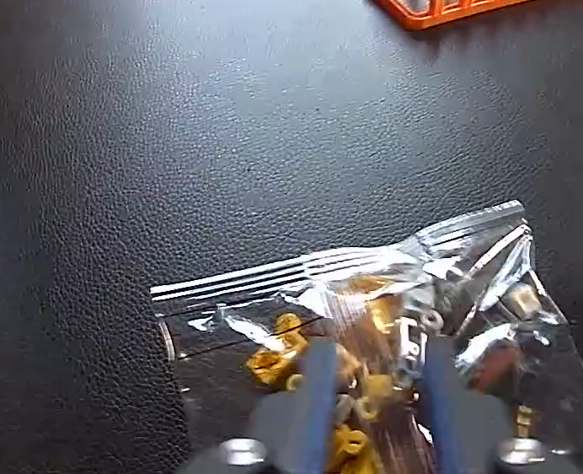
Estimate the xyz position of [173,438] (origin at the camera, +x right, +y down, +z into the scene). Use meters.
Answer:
(-0.035, 0.057, 0.138)

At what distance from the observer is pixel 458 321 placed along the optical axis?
14.3 centimetres

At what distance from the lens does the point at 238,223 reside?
6.87 inches

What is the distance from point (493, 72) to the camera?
0.684 feet

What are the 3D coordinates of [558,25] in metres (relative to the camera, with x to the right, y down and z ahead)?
(0.136, -0.111, 0.227)

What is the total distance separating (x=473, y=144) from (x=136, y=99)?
0.461ft

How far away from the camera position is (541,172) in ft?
0.58

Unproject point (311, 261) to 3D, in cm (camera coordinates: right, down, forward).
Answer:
(0.6, 0.8, 16.3)

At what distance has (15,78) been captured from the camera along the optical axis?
229 millimetres

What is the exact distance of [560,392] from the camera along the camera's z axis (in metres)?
0.13

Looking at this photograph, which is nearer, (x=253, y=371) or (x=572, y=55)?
(x=253, y=371)

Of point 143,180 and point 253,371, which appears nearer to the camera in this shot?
point 253,371

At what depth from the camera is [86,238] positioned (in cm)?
17.6

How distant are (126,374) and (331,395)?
0.08 meters

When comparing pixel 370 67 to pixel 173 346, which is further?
pixel 370 67

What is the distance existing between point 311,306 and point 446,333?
0.04 m

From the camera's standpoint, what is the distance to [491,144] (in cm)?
18.6

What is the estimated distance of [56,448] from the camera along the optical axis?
0.14m

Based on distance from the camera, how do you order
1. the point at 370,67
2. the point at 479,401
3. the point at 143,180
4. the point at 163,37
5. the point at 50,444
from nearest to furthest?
the point at 479,401 < the point at 50,444 < the point at 143,180 < the point at 370,67 < the point at 163,37

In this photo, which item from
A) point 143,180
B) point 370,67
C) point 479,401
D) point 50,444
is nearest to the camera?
point 479,401

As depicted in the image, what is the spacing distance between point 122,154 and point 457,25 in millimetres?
165

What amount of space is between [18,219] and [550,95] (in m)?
0.23
